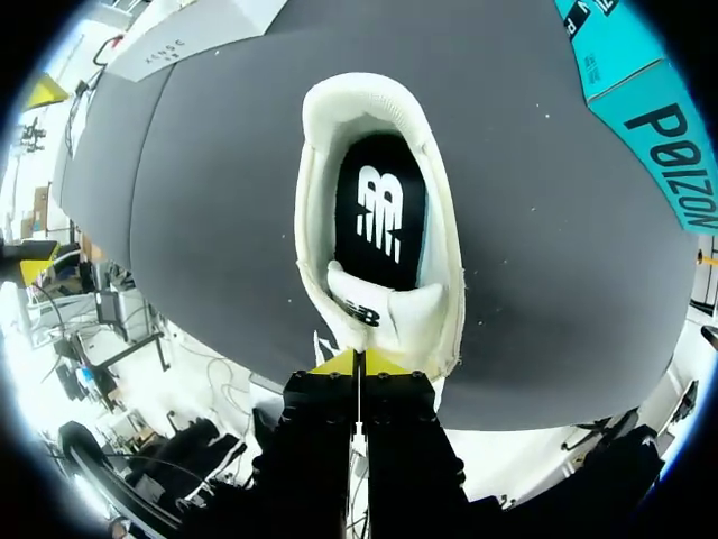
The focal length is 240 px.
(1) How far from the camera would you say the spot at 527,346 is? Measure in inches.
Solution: About 7.3in
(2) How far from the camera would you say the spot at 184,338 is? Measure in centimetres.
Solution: About 125.1cm
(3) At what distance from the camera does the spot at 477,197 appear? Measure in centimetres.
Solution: About 17.1cm
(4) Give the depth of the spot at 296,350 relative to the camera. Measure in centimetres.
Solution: About 22.3cm
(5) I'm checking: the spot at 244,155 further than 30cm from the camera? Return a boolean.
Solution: False
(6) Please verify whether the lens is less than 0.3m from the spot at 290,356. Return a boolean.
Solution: True
